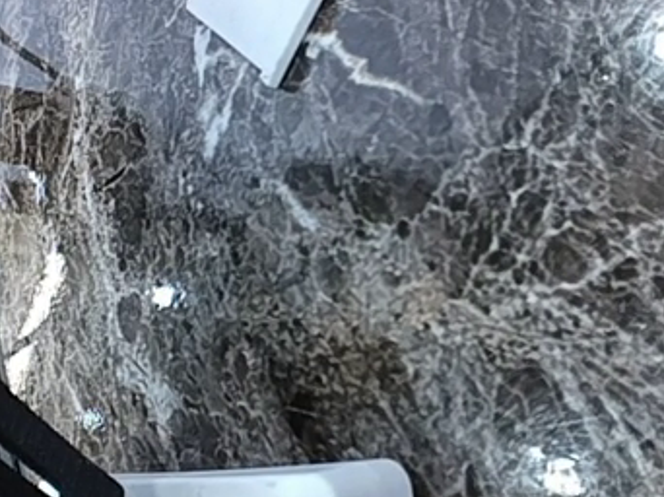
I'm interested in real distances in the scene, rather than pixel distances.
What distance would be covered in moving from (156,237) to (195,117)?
3.7 cm

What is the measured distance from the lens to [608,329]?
9.0 cm

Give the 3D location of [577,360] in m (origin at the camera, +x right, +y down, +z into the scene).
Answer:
(0.036, 0.016, 0.093)

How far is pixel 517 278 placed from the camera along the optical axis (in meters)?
0.10

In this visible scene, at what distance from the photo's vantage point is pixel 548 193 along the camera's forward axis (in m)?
0.10

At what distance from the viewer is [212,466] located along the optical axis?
15.9cm

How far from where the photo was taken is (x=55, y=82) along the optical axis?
27.9 centimetres

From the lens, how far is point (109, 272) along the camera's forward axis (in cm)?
21.2

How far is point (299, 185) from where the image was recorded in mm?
143

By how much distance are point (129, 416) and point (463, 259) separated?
0.13m

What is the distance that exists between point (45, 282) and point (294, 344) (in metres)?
0.16

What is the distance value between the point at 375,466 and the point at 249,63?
10.5cm

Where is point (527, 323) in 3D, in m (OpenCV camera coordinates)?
(0.030, 0.012, 0.100)

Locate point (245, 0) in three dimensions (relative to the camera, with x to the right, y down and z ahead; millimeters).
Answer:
(-23, -65, 166)

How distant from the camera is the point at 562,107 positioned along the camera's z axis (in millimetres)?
99

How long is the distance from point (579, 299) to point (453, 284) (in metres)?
0.02

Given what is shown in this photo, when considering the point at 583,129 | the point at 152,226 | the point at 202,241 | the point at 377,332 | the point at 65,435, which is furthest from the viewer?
the point at 65,435

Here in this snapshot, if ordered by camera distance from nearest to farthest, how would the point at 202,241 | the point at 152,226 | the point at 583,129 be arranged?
the point at 583,129 → the point at 202,241 → the point at 152,226

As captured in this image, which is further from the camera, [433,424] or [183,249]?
[183,249]

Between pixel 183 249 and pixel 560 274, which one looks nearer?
pixel 560 274

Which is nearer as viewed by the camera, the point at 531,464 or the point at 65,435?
the point at 531,464

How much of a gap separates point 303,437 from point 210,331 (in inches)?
1.66

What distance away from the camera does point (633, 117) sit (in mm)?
90
